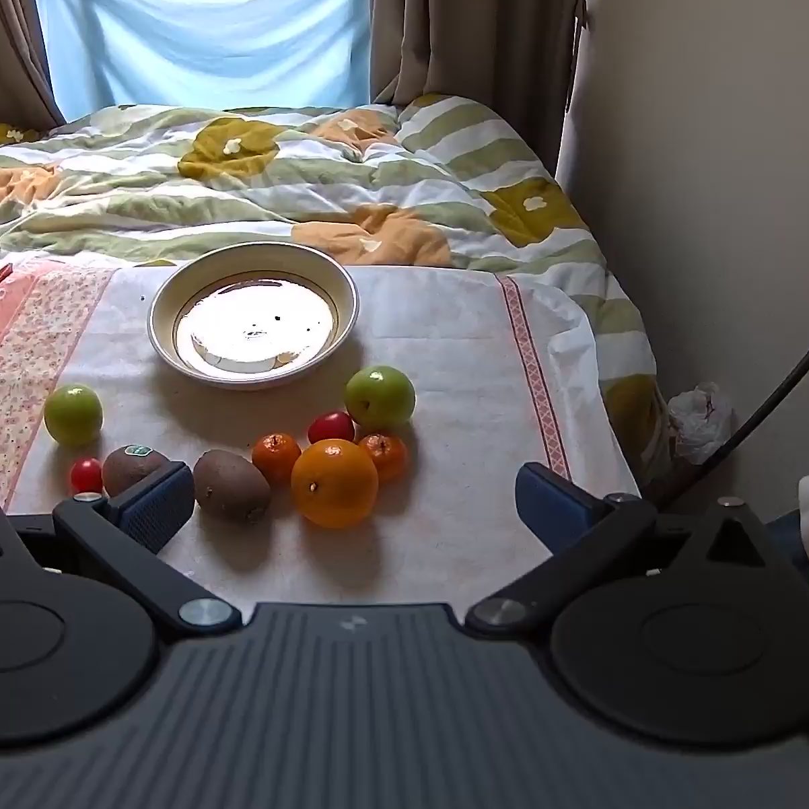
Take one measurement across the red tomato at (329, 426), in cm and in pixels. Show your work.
Physical size ~ 3.5 cm
Endpoints: (309, 427), (353, 426)
Size in the image = sqrt((353 - 309)**2 + (427 - 426)**2) = 44 px
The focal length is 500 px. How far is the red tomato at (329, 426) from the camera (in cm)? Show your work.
Depth = focal length * physical size / size in the image = 500 * 3.5 / 44 = 39.8 cm
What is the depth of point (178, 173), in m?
1.077
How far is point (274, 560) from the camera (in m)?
0.327
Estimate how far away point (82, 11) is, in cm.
125.6
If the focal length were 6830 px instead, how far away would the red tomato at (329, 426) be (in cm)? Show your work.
Depth = focal length * physical size / size in the image = 6830 * 3.5 / 44 = 543.3 cm
